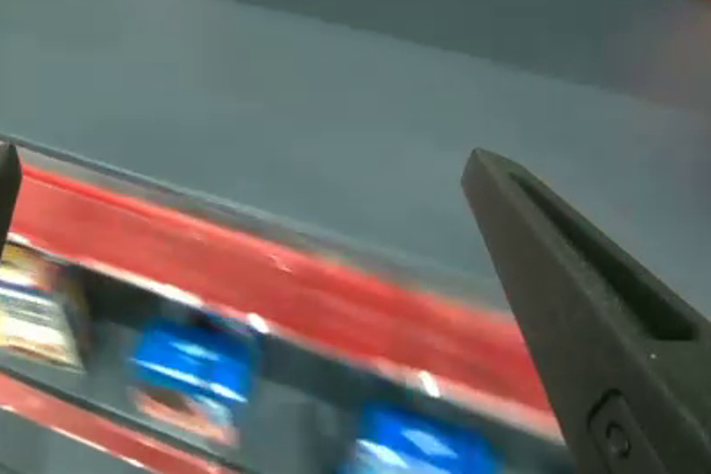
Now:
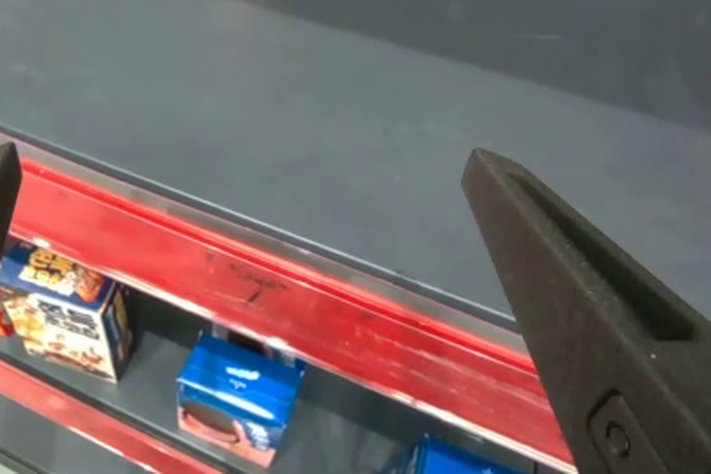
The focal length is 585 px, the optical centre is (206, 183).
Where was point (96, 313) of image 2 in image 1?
[57, 303]
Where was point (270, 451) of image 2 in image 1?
[236, 431]
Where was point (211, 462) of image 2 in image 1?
[178, 443]
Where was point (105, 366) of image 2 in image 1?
[70, 357]
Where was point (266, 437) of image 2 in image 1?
[232, 417]
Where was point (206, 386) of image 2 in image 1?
[173, 370]
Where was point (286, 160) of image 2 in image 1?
[213, 136]
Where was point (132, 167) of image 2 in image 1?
[62, 150]
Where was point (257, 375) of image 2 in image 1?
[215, 354]
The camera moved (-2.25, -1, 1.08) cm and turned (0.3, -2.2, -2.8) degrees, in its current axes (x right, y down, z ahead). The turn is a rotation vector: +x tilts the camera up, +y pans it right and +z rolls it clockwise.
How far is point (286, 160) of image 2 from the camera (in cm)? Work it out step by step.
Same point in image 1: (213, 136)
Lens distortion: small
Corrected for the turn = (213, 136) rotated by (-0.3, 2.2, 2.8) degrees = (238, 140)
Shift in x = 238 − 286 = -48 px
Pixels from centre = 238 − 206 = 32 px
Depth = (focal length × move right − pixels from centre × move ahead) ÷ shift = (585 × (-2.25) − 32 × 1.08) ÷ (-48) = (-1316.25 − 34.56) ÷ (-48) = -1350.81 ÷ (-48) = 28.1 cm
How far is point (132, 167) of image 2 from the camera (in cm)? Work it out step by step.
Same point in image 1: (62, 150)
Lens distortion: small
Corrected for the turn = (62, 150) rotated by (-0.3, 2.2, 2.8) degrees = (87, 147)
Shift in x = 87 − 132 = -45 px
Pixels from centre = 87 − 206 = -119 px
Depth = (focal length × move right − pixels from centre × move ahead) ÷ shift = (585 × (-2.25) − (-119) × 1.08) ÷ (-45) = (-1316.25 − (-128.52)) ÷ (-45) = -1187.73 ÷ (-45) = 26.4 cm
